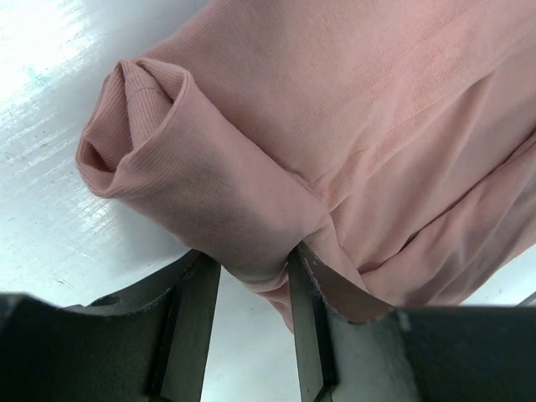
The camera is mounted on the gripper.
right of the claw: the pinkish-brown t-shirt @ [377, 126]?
yes
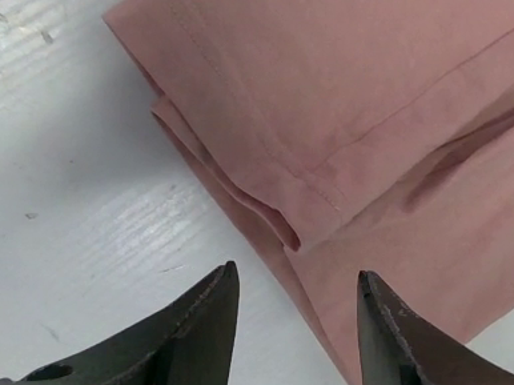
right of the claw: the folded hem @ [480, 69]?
yes
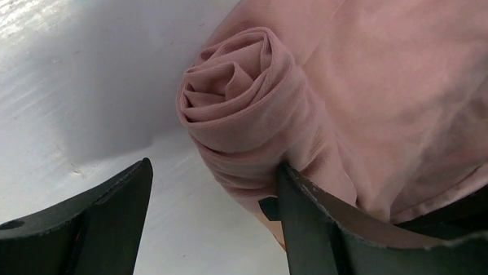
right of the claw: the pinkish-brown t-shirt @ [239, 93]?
yes
